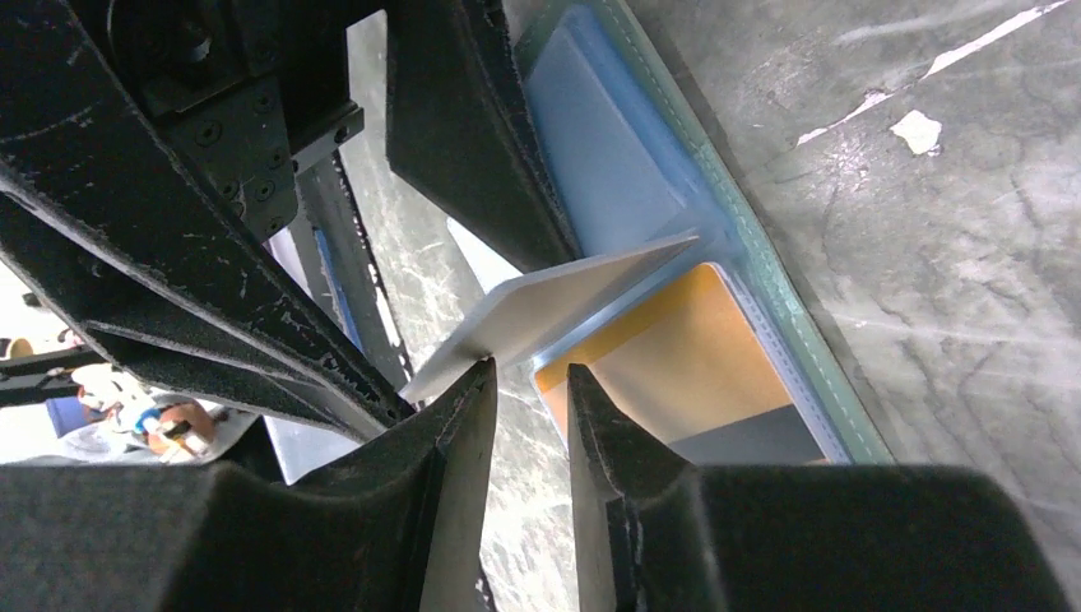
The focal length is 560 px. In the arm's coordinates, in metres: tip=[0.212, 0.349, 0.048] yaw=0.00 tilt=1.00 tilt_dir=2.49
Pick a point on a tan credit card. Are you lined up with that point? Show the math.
Tan credit card: pixel (677, 360)
Going straight down, the gripper lands at: (599, 348)
Error right in the picture ≈ 0.027 m
Error up in the picture ≈ 0.005 m (measured parallel to the ground, though from here the point appears below the landing spot)
Picture right, in the arm's axes = (cos(yaw), sin(yaw)) = (cos(0.00), sin(0.00)) = (1.000, 0.000)
Picture up, in the arm's axes = (-sin(yaw), cos(yaw)) = (0.000, 1.000)
Move = error right · picture right + error up · picture up = 0.027 · (1.000, 0.000) + 0.005 · (0.000, 1.000) = (0.027, 0.005) m
Target = tip + move = (0.212, 0.349) + (0.027, 0.005) = (0.239, 0.354) m
Length of the move = √(0.027² + 0.005²) = 0.027 m
Lined up (within 0.02 m)? 0.027 ≥ 0.02, so no
